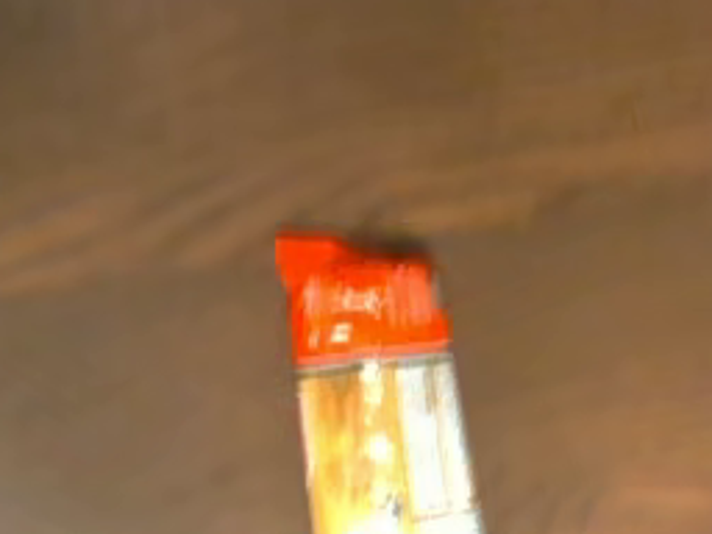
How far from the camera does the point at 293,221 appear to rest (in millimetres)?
506

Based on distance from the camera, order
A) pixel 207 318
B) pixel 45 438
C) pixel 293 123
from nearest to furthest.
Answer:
pixel 45 438 → pixel 207 318 → pixel 293 123

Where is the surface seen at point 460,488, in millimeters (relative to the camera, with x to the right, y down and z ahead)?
(53, 114, 465)

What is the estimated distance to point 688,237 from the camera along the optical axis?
22.27 inches

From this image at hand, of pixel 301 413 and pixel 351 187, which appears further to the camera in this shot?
pixel 351 187

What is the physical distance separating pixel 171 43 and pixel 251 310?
0.518ft

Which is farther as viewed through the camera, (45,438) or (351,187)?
(351,187)

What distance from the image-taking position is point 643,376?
1.774ft

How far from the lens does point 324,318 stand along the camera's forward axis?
1.543 ft

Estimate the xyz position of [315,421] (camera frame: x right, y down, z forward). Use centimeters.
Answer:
(-2.2, 8.0, 46.7)

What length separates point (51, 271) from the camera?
0.467 m

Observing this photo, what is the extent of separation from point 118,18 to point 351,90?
13.8 centimetres

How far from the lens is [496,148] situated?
0.545 metres

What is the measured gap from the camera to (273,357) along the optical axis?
0.489 meters

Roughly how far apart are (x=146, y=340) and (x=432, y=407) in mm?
154

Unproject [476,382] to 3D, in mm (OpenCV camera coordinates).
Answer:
(67, 65, 514)

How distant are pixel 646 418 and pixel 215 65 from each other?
0.320 m

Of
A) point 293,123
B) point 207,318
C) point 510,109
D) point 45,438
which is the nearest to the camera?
point 45,438

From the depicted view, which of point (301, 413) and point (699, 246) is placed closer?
point (301, 413)

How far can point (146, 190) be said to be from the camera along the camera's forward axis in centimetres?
48.8

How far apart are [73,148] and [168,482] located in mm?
187

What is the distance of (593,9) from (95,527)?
42.4cm

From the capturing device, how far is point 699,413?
1.788 ft
